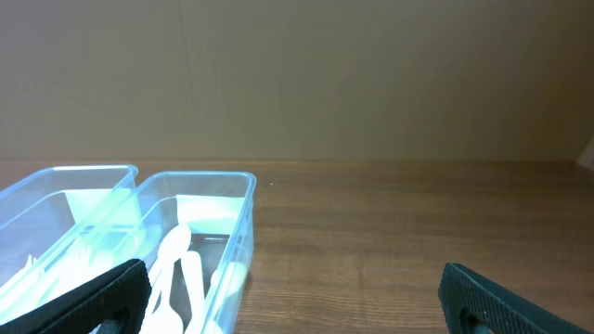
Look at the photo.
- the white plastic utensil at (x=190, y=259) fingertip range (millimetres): 287
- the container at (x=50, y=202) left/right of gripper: left
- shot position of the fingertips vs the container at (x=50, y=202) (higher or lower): lower
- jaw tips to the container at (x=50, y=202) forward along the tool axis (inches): 10.2
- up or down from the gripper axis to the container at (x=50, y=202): down
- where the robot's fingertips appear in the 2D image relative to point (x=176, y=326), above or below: above
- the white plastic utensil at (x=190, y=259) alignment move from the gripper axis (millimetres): left 121, down 171
